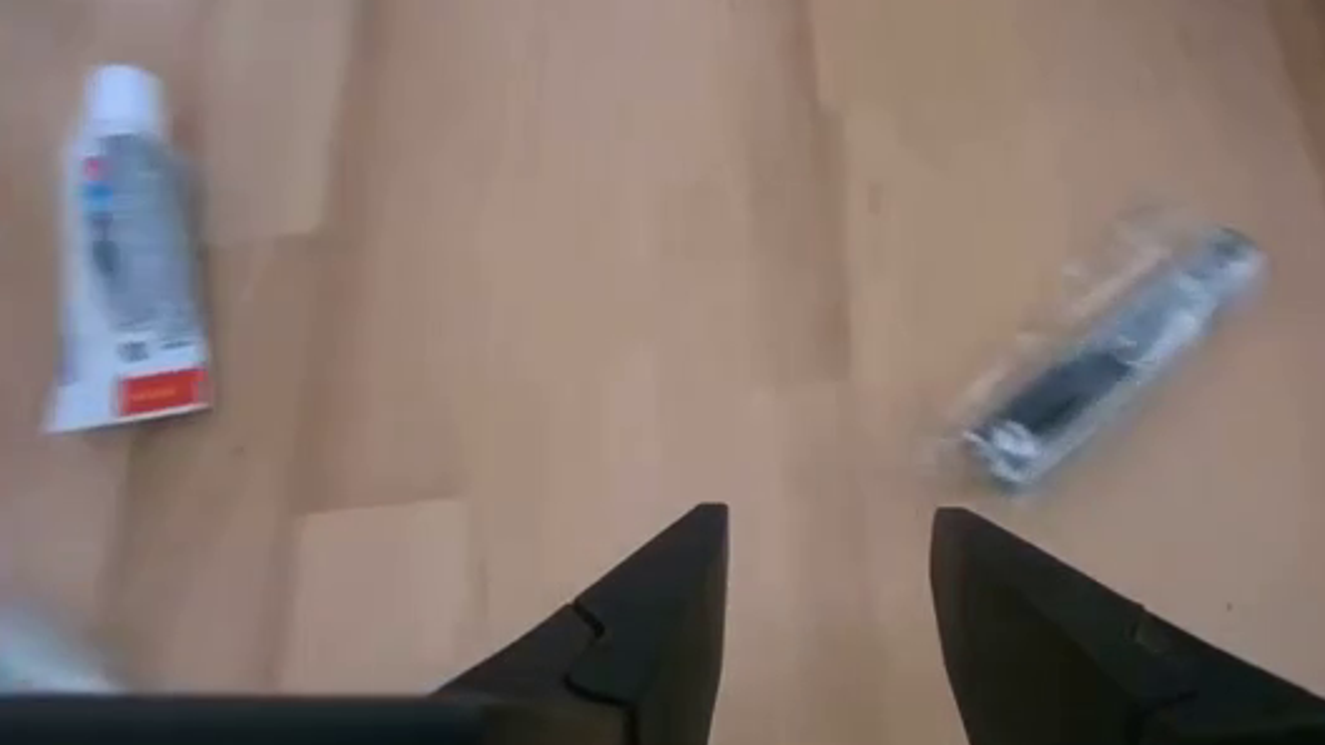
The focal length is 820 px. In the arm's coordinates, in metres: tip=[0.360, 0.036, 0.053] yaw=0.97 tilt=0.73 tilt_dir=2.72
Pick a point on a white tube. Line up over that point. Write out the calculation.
White tube: at (126, 257)
Where the gripper would land: (868, 593)
Gap right in the image ≈ -0.186 m
Gap up in the image ≈ 0.085 m
Image right, in the arm's axes = (cos(yaw), sin(yaw)) = (cos(0.97), sin(0.97)) = (0.565, 0.825)
Image up, in the arm's axes = (-sin(yaw), cos(yaw)) = (-0.825, 0.565)
Move = gap right × image right + gap up × image up = -0.186 × (0.565, 0.825) + 0.085 × (-0.825, 0.565) = (-0.175, -0.105) m
Target = tip + move = (0.360, 0.036) + (-0.175, -0.105) = (0.185, -0.069) m
Distance to move = √((-0.175)² + (-0.105)²) = 0.204 m
Lined up before the move (within 0.02 m)? 0.204 ≥ 0.02, so no
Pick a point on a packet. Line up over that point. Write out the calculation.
Packet: at (1105, 352)
Where the gripper would land: (868, 593)
Gap right in the image ≈ 0.052 m
Gap up in the image ≈ 0.046 m
Image right, in the arm's axes = (cos(yaw), sin(yaw)) = (cos(0.97), sin(0.97)) = (0.565, 0.825)
Image up, in the arm's axes = (-sin(yaw), cos(yaw)) = (-0.825, 0.565)
Move = gap right × image right + gap up × image up = 0.052 × (0.565, 0.825) + 0.046 × (-0.825, 0.565) = (-0.009, 0.069) m
Target = tip + move = (0.360, 0.036) + (-0.009, 0.069) = (0.351, 0.105) m
Distance to move = √((-0.009)² + 0.069²) = 0.070 m
Lined up before the move (within 0.02 m)? 0.070 ≥ 0.02, so no
